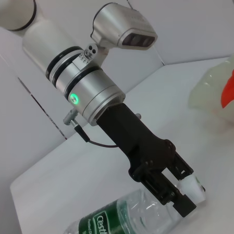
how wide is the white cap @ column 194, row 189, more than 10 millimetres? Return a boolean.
true

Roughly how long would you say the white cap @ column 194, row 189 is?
1.2 inches

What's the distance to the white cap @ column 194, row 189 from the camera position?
13.8 inches

